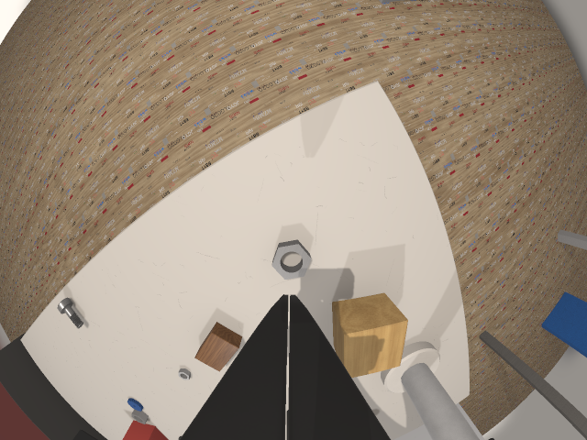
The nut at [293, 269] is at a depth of 8.4 inches.
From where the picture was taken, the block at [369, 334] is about 6.8 inches away.
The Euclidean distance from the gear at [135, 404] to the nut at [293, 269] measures 16.7 inches.
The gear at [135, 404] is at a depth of 10.0 inches.
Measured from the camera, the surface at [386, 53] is 31.0 inches away.
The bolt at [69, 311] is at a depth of 8.3 inches.
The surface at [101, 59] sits 28.4 inches from the camera.
